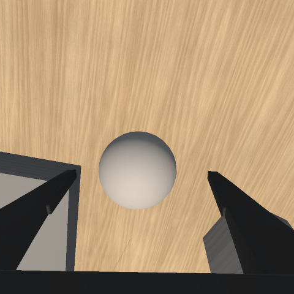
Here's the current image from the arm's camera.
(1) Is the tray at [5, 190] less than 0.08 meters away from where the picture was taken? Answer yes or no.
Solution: no
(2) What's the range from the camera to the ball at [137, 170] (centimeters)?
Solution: 9.4 centimeters
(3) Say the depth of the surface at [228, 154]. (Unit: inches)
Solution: 5.1 inches
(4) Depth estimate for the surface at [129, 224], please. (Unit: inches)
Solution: 6.2 inches
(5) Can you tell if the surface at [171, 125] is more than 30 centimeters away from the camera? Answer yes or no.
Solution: no
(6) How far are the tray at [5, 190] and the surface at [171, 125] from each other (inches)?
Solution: 4.5 inches
